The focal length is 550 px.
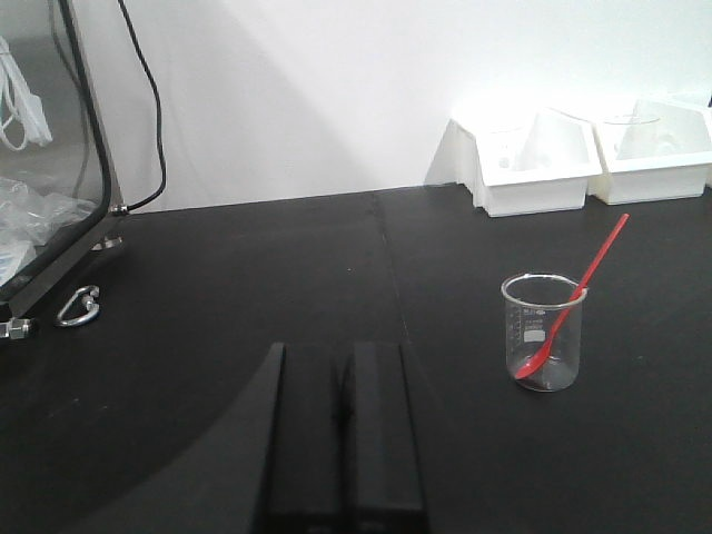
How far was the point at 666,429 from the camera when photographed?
35.7 cm

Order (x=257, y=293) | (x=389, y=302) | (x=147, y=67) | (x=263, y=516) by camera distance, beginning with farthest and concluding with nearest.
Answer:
(x=147, y=67)
(x=257, y=293)
(x=389, y=302)
(x=263, y=516)

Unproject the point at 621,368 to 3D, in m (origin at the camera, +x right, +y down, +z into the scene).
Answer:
(0.212, 0.096, 0.422)

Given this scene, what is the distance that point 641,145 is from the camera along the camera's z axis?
34.15 inches

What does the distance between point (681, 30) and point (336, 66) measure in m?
0.56

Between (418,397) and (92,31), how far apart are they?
94.0 centimetres

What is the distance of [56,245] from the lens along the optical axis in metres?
0.63

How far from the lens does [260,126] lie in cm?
92.2

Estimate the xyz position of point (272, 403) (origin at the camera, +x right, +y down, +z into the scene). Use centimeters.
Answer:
(-1.2, 2.7, 9.2)

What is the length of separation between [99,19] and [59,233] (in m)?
0.39

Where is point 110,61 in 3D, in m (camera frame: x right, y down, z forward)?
(-0.370, -0.288, 0.881)

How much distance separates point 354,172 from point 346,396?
34.35 inches

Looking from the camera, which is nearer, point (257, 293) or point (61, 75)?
point (257, 293)

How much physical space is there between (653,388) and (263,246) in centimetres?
49.3

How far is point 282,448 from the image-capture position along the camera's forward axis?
3.32 inches

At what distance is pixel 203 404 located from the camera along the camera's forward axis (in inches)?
16.82

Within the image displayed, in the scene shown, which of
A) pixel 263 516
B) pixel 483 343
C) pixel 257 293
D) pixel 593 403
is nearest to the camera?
pixel 263 516

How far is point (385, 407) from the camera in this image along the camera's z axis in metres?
0.09

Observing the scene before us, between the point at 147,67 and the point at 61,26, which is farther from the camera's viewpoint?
the point at 147,67

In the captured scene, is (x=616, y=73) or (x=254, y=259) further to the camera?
(x=616, y=73)

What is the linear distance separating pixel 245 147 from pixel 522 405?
2.219 ft

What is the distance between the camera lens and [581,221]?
0.72 metres

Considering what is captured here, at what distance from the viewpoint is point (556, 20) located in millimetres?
875
